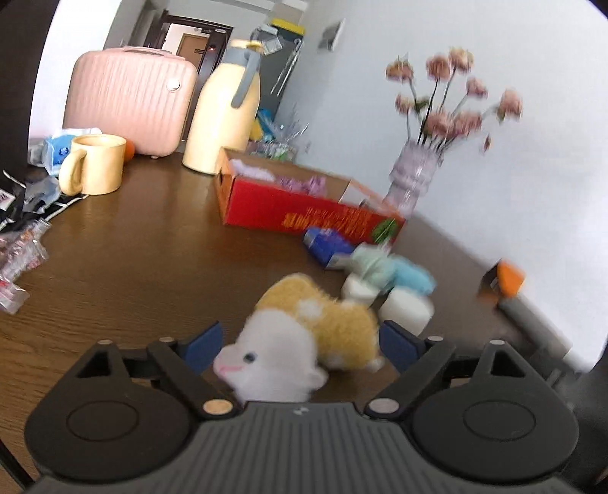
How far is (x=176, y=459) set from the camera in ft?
0.128

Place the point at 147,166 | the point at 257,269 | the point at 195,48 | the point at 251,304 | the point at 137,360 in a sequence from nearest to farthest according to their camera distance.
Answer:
the point at 137,360 < the point at 251,304 < the point at 257,269 < the point at 147,166 < the point at 195,48

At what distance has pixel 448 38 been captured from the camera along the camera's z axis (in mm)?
879

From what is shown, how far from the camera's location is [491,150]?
0.757 m

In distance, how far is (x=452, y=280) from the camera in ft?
1.702

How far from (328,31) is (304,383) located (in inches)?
107.59

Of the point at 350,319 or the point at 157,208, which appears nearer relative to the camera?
the point at 350,319

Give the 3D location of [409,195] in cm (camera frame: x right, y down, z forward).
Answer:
(33.6, -18.2, 83.6)

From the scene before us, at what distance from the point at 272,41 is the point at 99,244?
3.200 metres

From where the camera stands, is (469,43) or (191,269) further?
(469,43)

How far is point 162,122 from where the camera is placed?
51.7 centimetres

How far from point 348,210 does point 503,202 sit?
627 millimetres

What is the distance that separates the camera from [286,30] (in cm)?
250.6

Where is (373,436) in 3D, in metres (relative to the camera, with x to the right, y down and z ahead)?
(0.015, 0.037, 0.048)

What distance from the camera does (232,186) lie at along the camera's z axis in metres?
0.370

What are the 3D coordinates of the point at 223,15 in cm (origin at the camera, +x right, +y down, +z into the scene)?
(-126.3, -378.3, 320.1)

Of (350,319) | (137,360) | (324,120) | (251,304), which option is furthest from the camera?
(324,120)

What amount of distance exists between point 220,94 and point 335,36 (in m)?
2.044

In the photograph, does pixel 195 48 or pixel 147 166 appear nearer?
pixel 147 166

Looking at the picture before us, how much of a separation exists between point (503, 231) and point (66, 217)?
40.43 inches

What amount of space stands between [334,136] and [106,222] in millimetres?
1713

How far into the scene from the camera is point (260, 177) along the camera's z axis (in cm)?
54.6

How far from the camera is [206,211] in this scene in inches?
16.29
